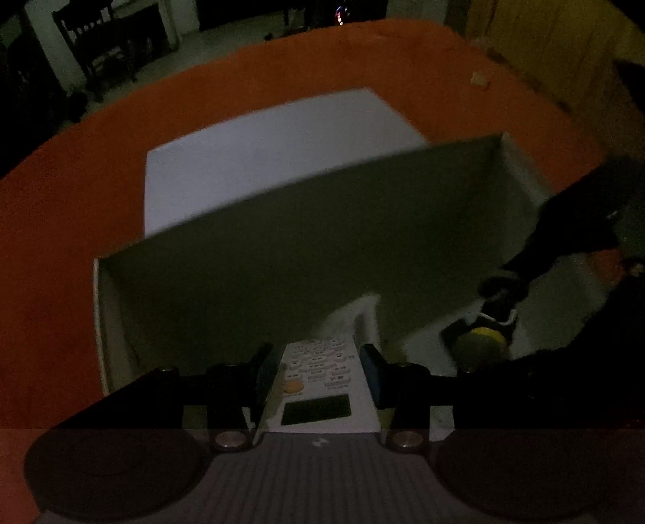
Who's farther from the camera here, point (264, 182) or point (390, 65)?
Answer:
Point (390, 65)
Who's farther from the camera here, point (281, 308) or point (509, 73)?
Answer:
Point (509, 73)
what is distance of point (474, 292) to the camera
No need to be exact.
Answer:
262 millimetres
